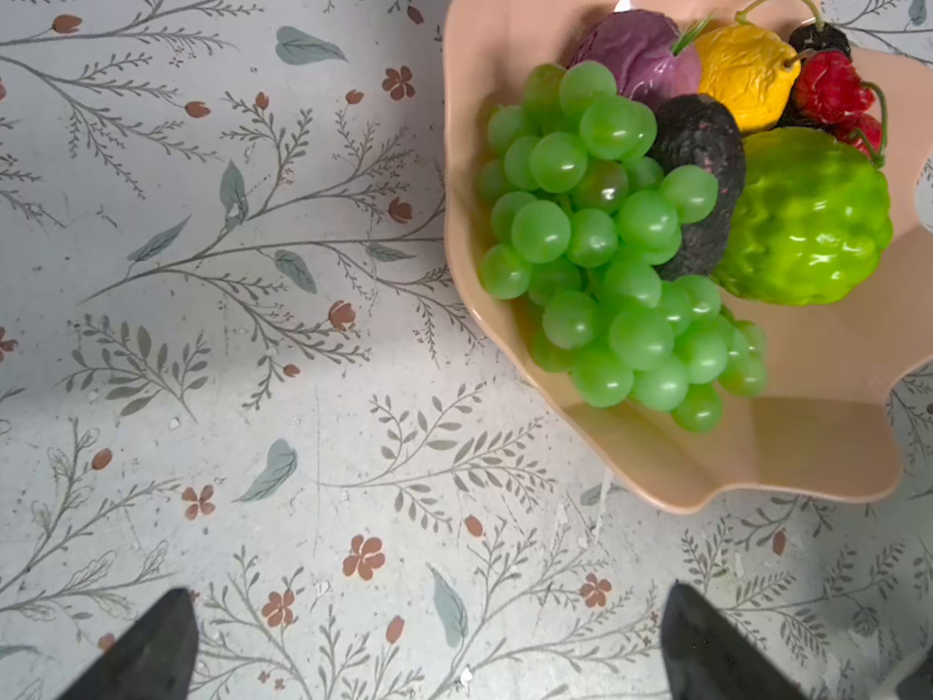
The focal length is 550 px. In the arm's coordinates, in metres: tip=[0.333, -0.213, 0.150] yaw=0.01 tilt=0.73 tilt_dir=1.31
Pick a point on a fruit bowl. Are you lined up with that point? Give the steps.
Fruit bowl: pixel (806, 438)
Spot straight below the gripper: (342, 519)
Gap right in the image ≈ 0.184 m
Gap up in the image ≈ 0.029 m
Image right, in the arm's axes = (cos(yaw), sin(yaw)) = (cos(0.01), sin(0.01)) = (1.000, 0.010)
Image up, in the arm's axes = (-sin(yaw), cos(yaw)) = (-0.010, 1.000)
Move = gap right × image right + gap up × image up = 0.184 × (1.000, 0.010) + 0.029 × (-0.010, 1.000) = (0.184, 0.031) m
New position = tip + move = (0.333, -0.213) + (0.184, 0.031) = (0.517, -0.182) m
Length of the move = √(0.184² + 0.031²) = 0.187 m
Lined up (within 0.02 m)? 0.187 ≥ 0.02, so no
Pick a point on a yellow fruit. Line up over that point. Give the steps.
Yellow fruit: pixel (746, 59)
Spot straight below the gripper: (342, 519)
Gap right in the image ≈ 0.160 m
Gap up in the image ≈ 0.176 m
Image right, in the arm's axes = (cos(yaw), sin(yaw)) = (cos(0.01), sin(0.01)) = (1.000, 0.010)
Image up, in the arm's axes = (-sin(yaw), cos(yaw)) = (-0.010, 1.000)
Move = gap right × image right + gap up × image up = 0.160 × (1.000, 0.010) + 0.176 × (-0.010, 1.000) = (0.158, 0.178) m
New position = tip + move = (0.333, -0.213) + (0.158, 0.178) = (0.491, -0.035) m
Length of the move = √(0.158² + 0.178²) = 0.238 m
Already lined up (within 0.02 m)? 0.238 ≥ 0.02, so no
